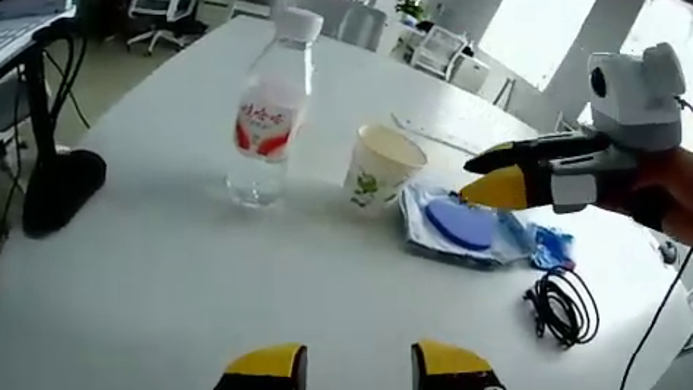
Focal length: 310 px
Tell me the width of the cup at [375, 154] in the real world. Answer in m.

roughly 0.058 m

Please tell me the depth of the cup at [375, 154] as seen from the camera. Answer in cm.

About 27.5 cm.

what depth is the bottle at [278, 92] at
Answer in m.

Estimated at 0.201 m.

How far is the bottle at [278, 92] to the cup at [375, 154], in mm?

It's about 107 mm.

